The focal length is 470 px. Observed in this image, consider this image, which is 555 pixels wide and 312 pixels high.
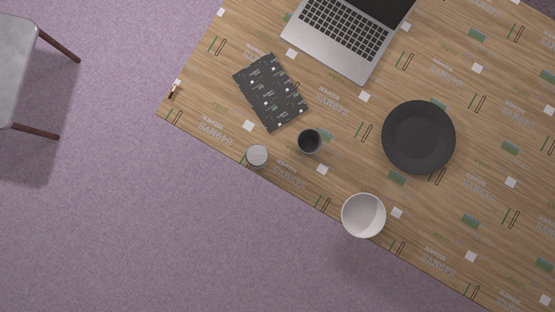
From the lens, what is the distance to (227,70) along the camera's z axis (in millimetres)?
1443

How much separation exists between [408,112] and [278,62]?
16.84 inches

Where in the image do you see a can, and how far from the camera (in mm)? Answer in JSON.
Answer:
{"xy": [257, 156], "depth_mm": 1304}

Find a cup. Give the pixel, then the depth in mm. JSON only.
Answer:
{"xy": [309, 141], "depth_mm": 1432}

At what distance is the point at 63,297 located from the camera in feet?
7.090

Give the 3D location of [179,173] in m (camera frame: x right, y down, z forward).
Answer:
(-0.464, 0.083, 2.225)

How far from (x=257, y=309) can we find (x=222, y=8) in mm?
1382

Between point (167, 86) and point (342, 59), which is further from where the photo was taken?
point (167, 86)

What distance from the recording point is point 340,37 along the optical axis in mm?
1453

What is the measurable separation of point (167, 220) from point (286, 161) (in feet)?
3.246

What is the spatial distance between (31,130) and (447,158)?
1.617 metres

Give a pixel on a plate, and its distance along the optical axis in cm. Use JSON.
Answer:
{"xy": [418, 137], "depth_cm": 144.6}

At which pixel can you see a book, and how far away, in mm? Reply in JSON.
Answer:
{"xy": [270, 92], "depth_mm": 1434}

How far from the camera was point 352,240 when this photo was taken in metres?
2.232

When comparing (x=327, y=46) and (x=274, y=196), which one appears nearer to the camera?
(x=327, y=46)

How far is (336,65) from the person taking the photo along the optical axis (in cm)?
144.5

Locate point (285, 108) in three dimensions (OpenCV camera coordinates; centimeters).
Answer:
(2.4, -14.4, 143.2)

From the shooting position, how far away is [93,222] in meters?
2.192

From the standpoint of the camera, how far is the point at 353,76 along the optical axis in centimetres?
144.5

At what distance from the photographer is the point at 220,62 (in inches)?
56.87
